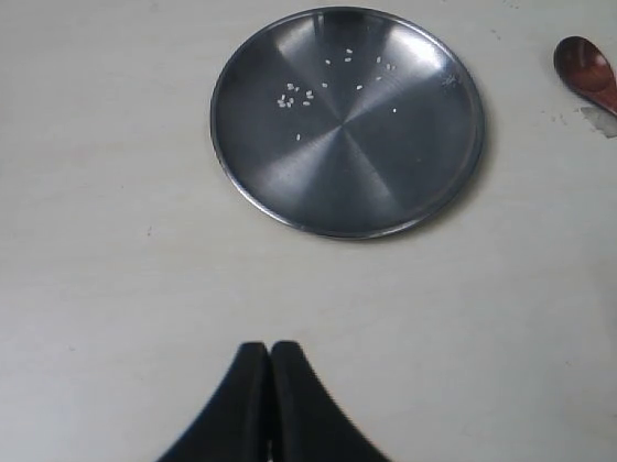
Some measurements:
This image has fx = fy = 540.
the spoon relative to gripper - 9.8 inches right, then 1.9 inches up, then 13.8 inches forward
